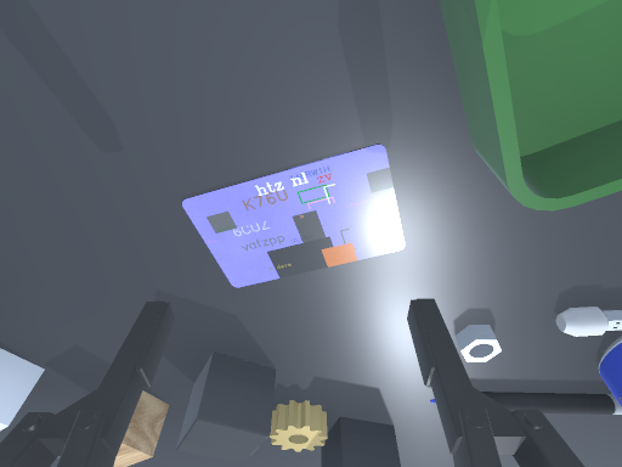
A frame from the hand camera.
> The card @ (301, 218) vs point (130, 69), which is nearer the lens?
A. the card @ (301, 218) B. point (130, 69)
B.
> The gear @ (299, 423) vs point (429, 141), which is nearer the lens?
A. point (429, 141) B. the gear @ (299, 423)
A.
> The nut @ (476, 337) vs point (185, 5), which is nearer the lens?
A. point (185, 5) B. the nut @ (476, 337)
A.
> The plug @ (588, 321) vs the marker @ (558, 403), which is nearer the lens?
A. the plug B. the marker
A.
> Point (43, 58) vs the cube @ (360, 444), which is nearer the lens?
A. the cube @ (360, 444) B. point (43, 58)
B.
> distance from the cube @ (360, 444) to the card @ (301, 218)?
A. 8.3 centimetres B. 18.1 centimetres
B.
